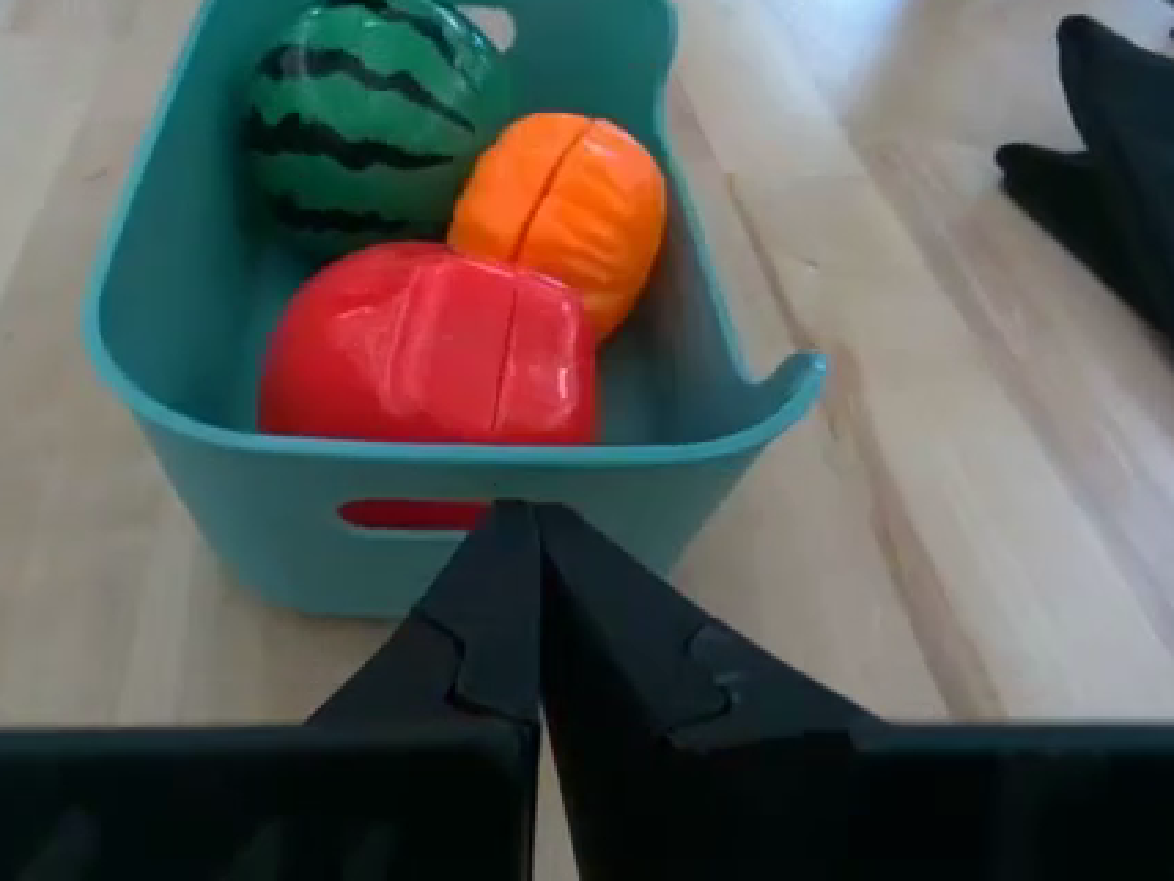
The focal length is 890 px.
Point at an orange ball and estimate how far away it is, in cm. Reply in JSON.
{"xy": [569, 209], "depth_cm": 16.2}
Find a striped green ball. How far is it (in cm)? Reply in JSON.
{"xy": [366, 108], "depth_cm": 17.7}
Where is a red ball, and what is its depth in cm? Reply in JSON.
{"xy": [432, 347], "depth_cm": 13.2}
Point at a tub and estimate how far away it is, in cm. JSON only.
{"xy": [261, 511], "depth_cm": 12.2}
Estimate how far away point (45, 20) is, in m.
0.301
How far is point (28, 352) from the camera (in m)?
0.194
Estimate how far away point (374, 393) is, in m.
0.128
